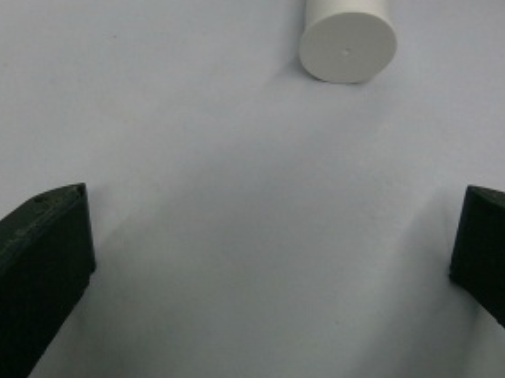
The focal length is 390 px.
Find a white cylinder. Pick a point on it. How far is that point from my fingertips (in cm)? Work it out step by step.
Where the fingertips would meet: pixel (271, 199), depth ≈ 11.4 cm
White cylinder: pixel (348, 45), depth ≈ 11.0 cm
Ahead = object depth - fingertip depth = 11.0 - 11.4 = -0.4 cm
Right of the fingertips ≈ 2.2 cm
Down from the fingertips ≈ -4.4 cm
Distance = √(ahead² + right² + down²) = √((-0.4)² + 2.2² + (-4.4)²) = 4.9 cm
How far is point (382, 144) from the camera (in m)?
0.116
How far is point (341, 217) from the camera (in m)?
0.106
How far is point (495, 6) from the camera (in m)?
0.141
